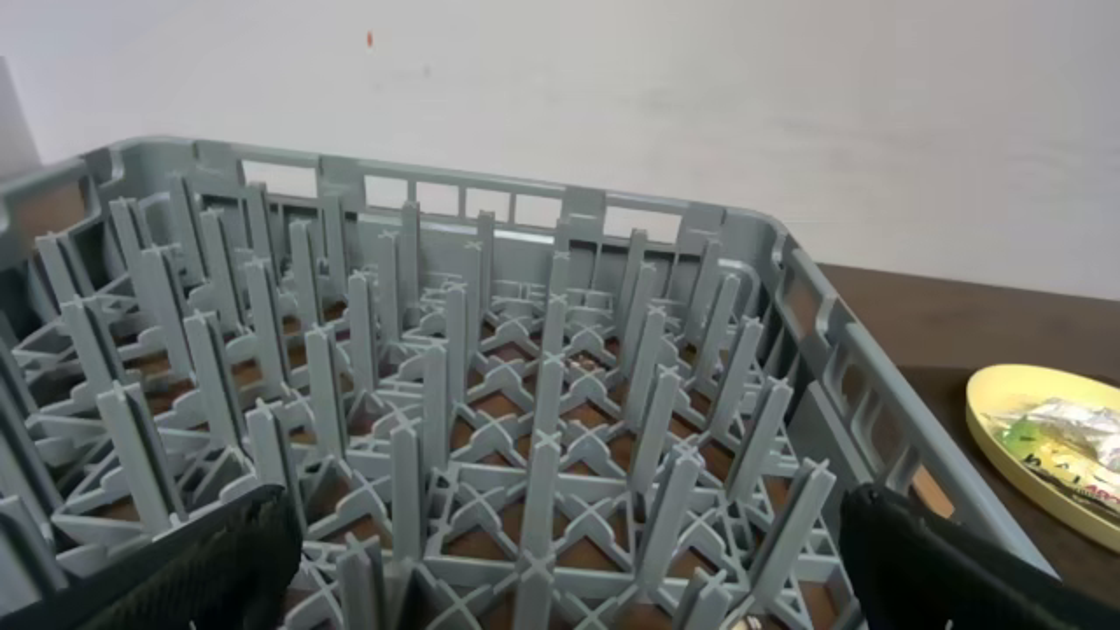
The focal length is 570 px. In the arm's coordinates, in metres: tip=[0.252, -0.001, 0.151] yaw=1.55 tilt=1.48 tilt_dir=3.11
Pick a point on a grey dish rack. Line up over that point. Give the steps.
Grey dish rack: at (557, 401)
Spot straight below the gripper: below the picture
Gap right in the picture ≈ 0.010 m
Gap up in the picture ≈ 0.140 m
Picture right, in the arm's axes = (cos(yaw), sin(yaw)) = (cos(1.55), sin(1.55)) = (0.021, 1.000)
Picture up, in the arm's axes = (-sin(yaw), cos(yaw)) = (-1.000, 0.021)
Move = gap right × picture right + gap up × picture up = 0.010 × (0.021, 1.000) + 0.140 × (-1.000, 0.021) = (-0.140, 0.013) m
Goal = tip + move = (0.252, -0.001) + (-0.140, 0.013) = (0.112, 0.012) m
Distance to move = √((-0.140)² + 0.013²) = 0.141 m
Lined up before moving (within 0.02 m)? 0.141 ≥ 0.02, so no
